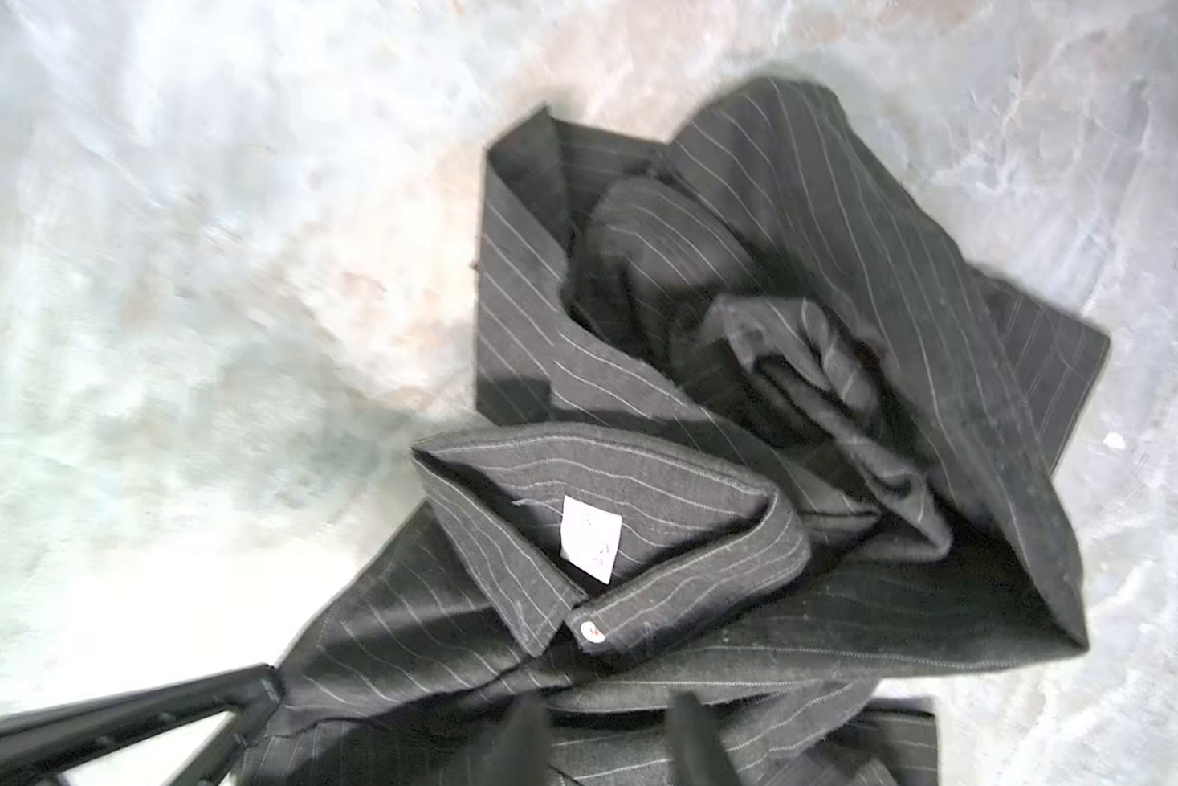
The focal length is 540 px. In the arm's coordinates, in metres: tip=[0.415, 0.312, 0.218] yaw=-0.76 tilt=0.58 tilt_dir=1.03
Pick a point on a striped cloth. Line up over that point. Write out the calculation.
Striped cloth: at (757, 373)
Where the gripper would land: (640, 574)
Error right in the picture ≈ 0.054 m
Error up in the picture ≈ 0.082 m
Picture right, in the arm's axes = (cos(yaw), sin(yaw)) = (cos(-0.76), sin(-0.76)) = (0.725, -0.689)
Picture up, in the arm's axes = (-sin(yaw), cos(yaw)) = (0.689, 0.725)
Move = error right · picture right + error up · picture up = 0.054 · (0.725, -0.689) + 0.082 · (0.689, 0.725) = (0.096, 0.022) m
Target = tip + move = (0.415, 0.312) + (0.096, 0.022) = (0.511, 0.334) m
Distance to move = √(0.096² + 0.022²) = 0.098 m
Lined up to begin with (within 0.02 m)? 0.098 ≥ 0.02, so no
